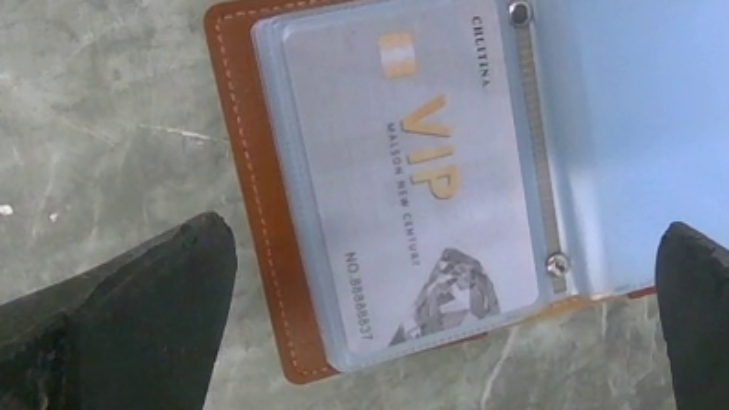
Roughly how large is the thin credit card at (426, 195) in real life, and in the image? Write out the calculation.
Physical size ≈ 8.9 cm
Opposite edges: (385, 3), (456, 332)
Size in the image = √((456 − 385)² + (332 − 3)²) = 337 px
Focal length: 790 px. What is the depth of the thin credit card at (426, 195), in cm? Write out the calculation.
Distance from the camera = focal length × physical size ÷ size in the image = 790 × 8.9 ÷ 337 = 20.9 cm
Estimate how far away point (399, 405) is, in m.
0.23
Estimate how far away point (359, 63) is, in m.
0.20
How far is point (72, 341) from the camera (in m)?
0.09
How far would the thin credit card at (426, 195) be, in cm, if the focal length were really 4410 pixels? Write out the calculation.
Distance from the camera = focal length × physical size ÷ size in the image = 4410 × 8.9 ÷ 337 = 116.5 cm
